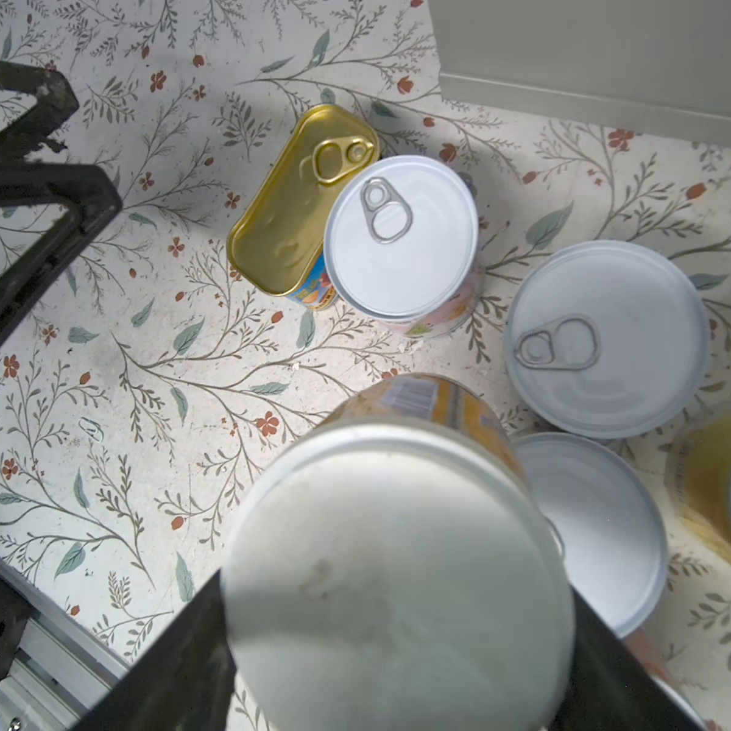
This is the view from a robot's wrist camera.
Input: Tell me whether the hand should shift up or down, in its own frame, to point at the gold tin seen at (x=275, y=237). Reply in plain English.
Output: In the gripper's frame, pointing straight at the gold tin seen at (x=275, y=237) requires the gripper to move up.
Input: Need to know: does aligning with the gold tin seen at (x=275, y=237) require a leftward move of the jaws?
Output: Yes
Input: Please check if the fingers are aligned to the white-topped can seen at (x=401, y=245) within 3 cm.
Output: No
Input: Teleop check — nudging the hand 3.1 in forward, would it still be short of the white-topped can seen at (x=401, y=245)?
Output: Yes
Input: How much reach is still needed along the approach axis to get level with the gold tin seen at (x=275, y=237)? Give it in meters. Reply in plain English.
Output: The fingertips would come level with the gold tin seen at (x=275, y=237) after a forward move of 0.170 m.
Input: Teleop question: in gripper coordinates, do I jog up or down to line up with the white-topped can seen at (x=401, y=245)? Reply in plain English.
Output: In the gripper's own frame, pointing straight at the white-topped can seen at (x=401, y=245) requires the gripper to move up.
